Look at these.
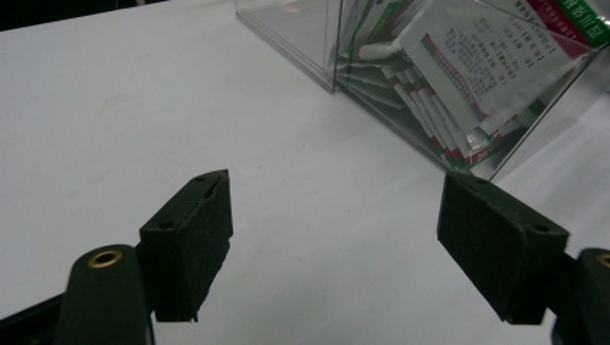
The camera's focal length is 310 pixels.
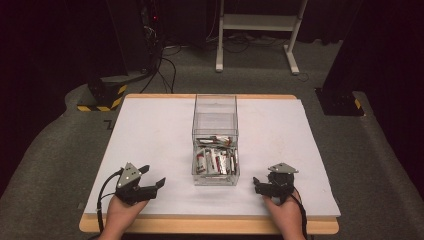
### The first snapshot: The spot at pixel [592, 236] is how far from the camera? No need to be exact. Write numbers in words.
Twenty-seven centimetres.

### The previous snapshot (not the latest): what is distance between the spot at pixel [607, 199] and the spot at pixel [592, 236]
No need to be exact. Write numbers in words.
Six centimetres.

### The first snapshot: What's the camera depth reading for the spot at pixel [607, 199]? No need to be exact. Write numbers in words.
Twenty-nine centimetres.

